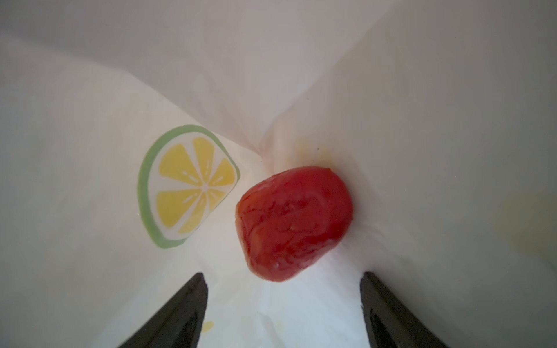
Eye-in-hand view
Input: How much deeper does point (366, 286) sit in the image than point (479, 278)? Reply in plain English.
Output: The range offset of point (366, 286) beyond point (479, 278) is 26 millimeters.
Input: What distance is point (352, 197) from the camera at? Reply in plain English.
Output: The z-distance from the camera to point (352, 197) is 96 millimeters.
Input: How far off is point (366, 286) from point (439, 257)? Reply in plain English.
Output: Between point (439, 257) and point (366, 286), the distance is 32 millimeters.
Input: Measure point (479, 278) to point (357, 198), straight line. Reply in plain English.
Output: Taking depth into account, point (479, 278) and point (357, 198) are 46 millimeters apart.
Input: Which sits further from the lens, point (439, 257) or point (357, 198)? Reply in plain English.
Output: In terms of distance to the camera, between point (357, 198) and point (439, 257) the larger belongs to point (357, 198).
